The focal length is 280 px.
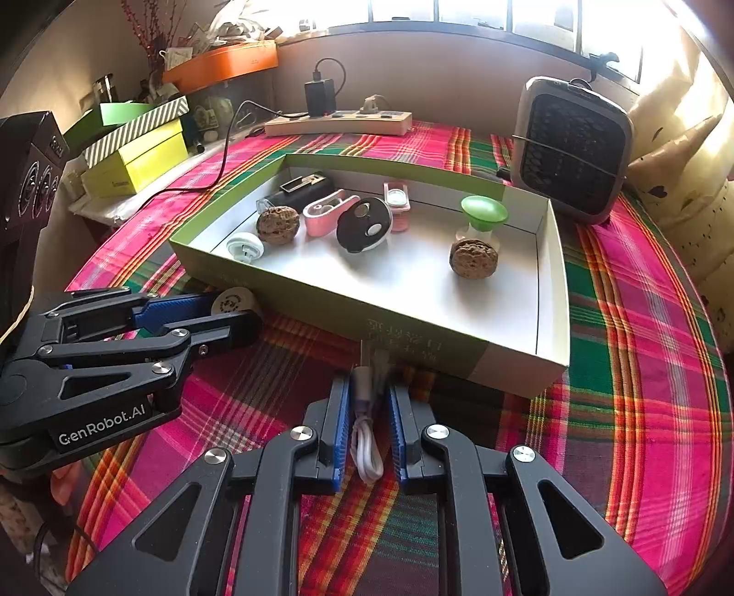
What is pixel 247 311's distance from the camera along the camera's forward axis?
0.13 m

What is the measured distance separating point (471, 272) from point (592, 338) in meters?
0.09

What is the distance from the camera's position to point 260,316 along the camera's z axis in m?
0.14

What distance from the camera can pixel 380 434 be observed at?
0.374 feet

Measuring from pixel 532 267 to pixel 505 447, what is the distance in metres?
0.12

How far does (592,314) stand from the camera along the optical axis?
5.72 inches

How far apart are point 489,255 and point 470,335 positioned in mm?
72

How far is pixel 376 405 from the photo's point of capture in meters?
0.11

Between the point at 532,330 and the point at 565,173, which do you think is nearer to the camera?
the point at 532,330

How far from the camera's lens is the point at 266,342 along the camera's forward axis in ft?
0.48

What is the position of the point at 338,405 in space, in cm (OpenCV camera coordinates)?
(-0.9, 3.4, 9.3)

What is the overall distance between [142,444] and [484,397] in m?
0.18

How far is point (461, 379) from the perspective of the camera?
127 millimetres

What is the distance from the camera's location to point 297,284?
0.12 meters

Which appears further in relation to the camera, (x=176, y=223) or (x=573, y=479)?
(x=176, y=223)

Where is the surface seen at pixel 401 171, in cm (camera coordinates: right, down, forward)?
(2.9, -11.0, 20.8)
